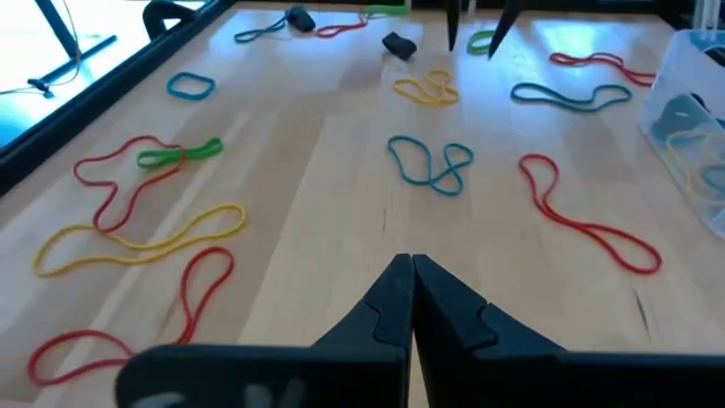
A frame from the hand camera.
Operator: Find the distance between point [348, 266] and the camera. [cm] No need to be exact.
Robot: Roughly 25 centimetres
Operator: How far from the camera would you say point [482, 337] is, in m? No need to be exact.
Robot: Roughly 0.06 metres
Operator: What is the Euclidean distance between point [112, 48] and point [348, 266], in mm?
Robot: Roughly 3425 millimetres
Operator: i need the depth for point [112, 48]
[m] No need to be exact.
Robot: Roughly 2.78 metres
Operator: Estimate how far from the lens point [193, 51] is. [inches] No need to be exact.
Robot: Roughly 20 inches
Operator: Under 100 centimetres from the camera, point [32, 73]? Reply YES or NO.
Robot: NO
